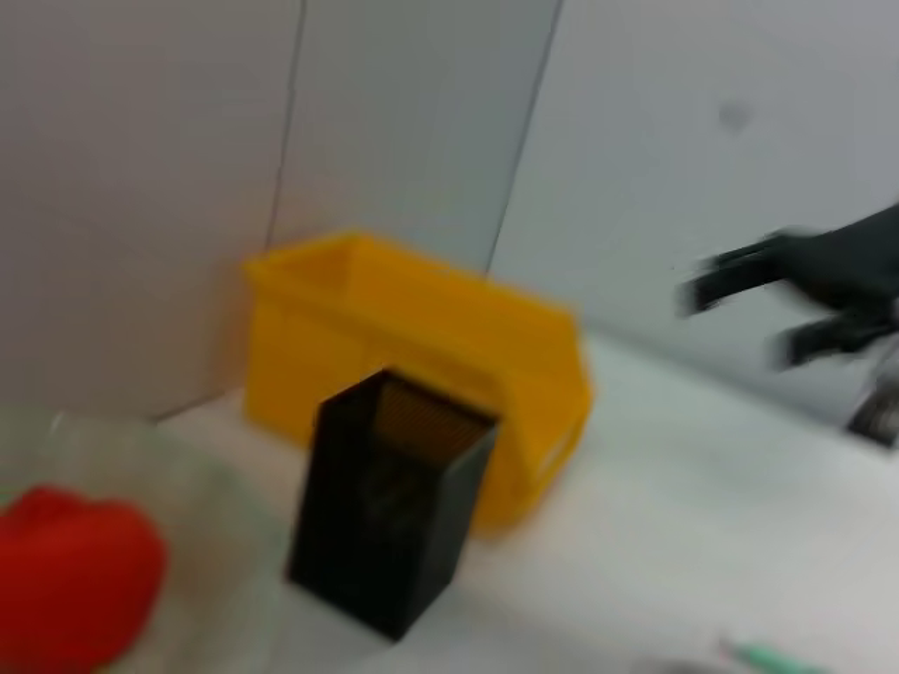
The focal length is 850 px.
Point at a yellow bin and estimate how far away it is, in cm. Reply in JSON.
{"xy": [332, 312], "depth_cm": 53.0}
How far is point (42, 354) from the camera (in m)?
0.471
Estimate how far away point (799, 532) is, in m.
0.640
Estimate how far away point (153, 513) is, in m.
0.449
